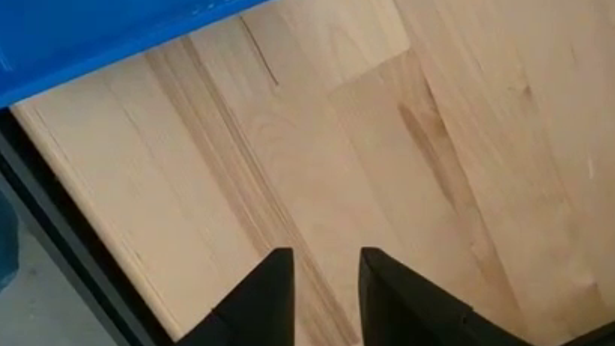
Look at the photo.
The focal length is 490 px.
| the spot at (60, 95) camera depth | 23.1 cm. |
| measured distance the spot at (304, 235) to the spot at (78, 292) | 12.6 cm. |
| lens-to-spot at (290, 181) distance | 25.3 cm. |
| range to the spot at (269, 33) | 23.3 cm. |
| the spot at (304, 235) camera depth | 26.2 cm. |
| the spot at (78, 292) camera distance | 25.7 cm. |
| the spot at (45, 169) distance from viewpoint | 24.5 cm. |
| est. distance the spot at (269, 33) to the spot at (60, 95) | 10.5 cm. |
